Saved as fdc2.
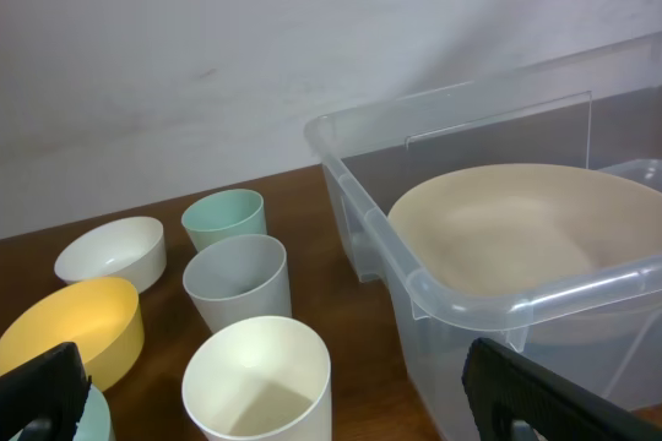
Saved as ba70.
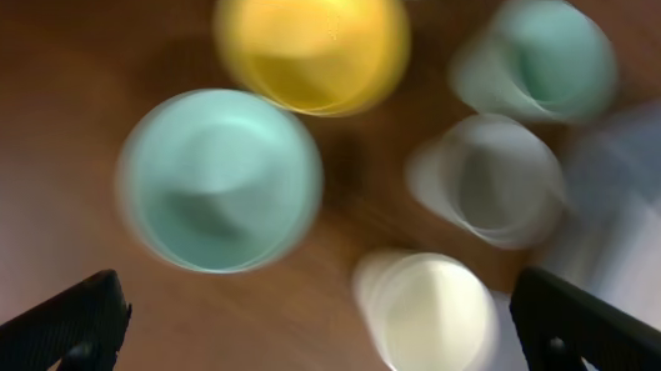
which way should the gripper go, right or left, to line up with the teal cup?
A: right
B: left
B
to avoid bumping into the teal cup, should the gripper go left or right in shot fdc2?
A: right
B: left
A
